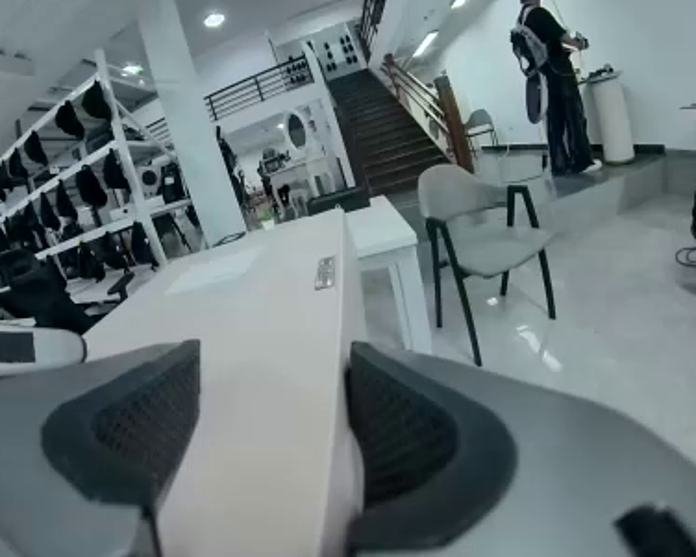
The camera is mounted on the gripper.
the spot at pixel (165, 30) camera depth: 1.1 m
camera depth of the spot at pixel (306, 173): 3.6 m
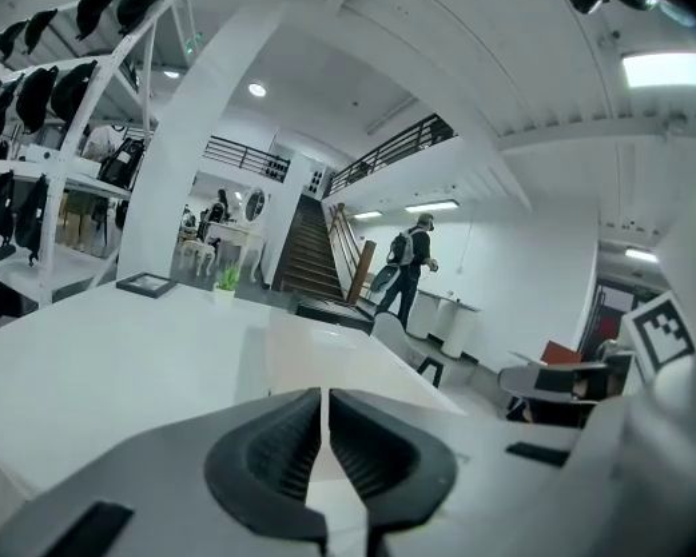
the spot at pixel (442, 195) camera depth: 3.7 m
camera depth of the spot at pixel (162, 227): 0.8 m
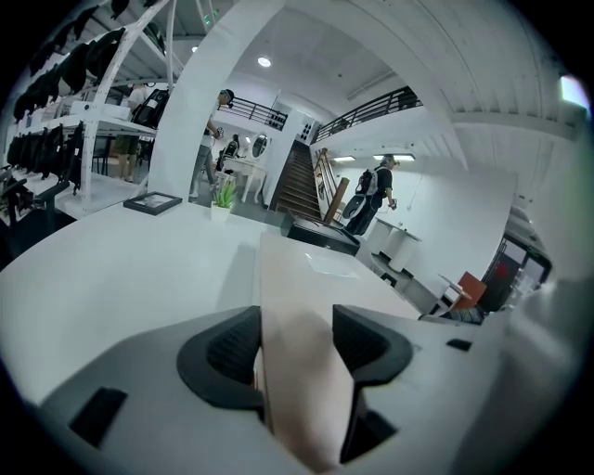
the spot at pixel (323, 216) camera depth: 3.7 m
camera depth of the spot at pixel (370, 142): 3.1 m
